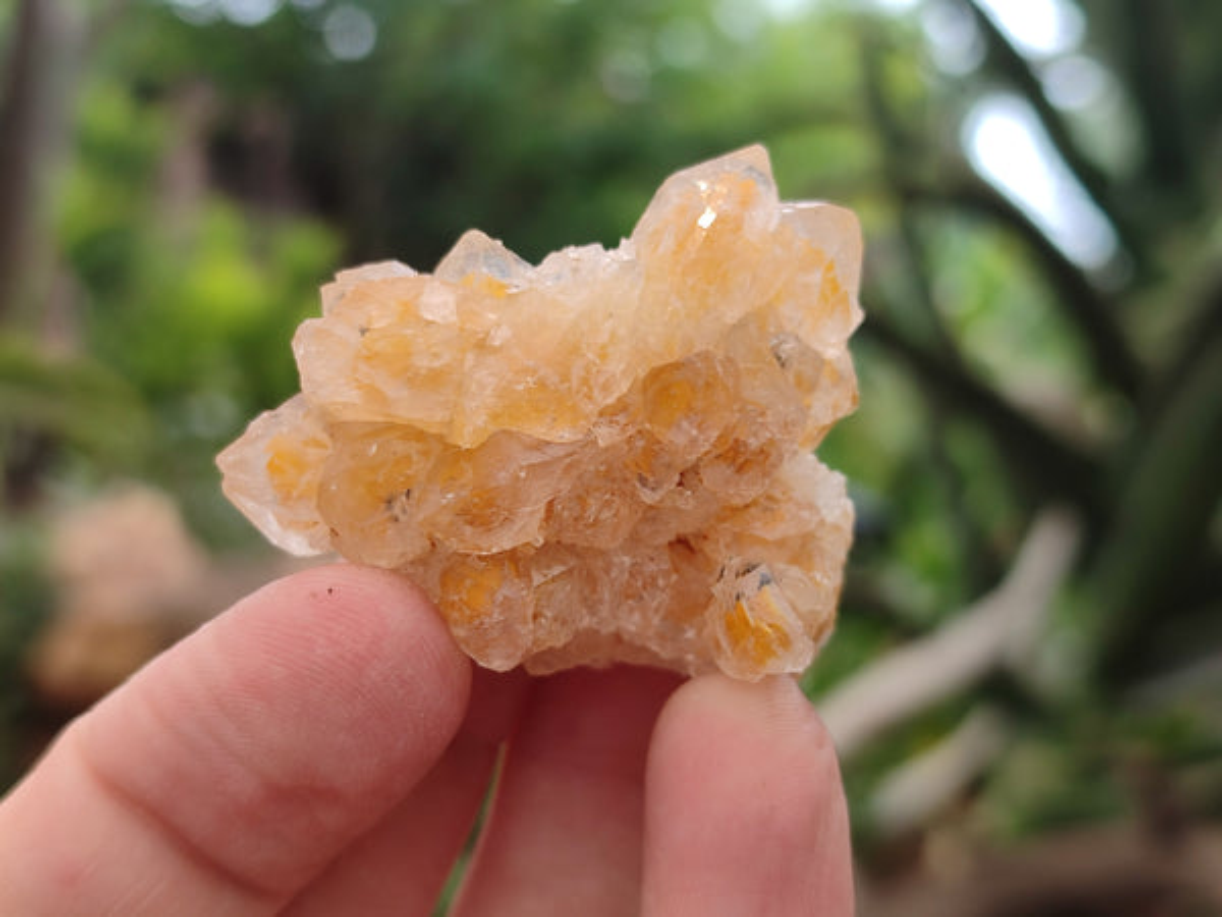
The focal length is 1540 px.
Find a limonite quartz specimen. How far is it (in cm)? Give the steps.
Position in the image: (585, 435)
Edge pixels: (225, 483), (854, 398)
Span in the image = √((854 - 225)² + (483 - 398)²) = 635 px
True span ≈ 5.0 cm
Depth = focal length · true span / span in the image = 1540 · 5.0 / 635 = 12.1 cm
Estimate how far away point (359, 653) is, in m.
0.11
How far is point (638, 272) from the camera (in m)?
0.12
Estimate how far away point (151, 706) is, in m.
0.11
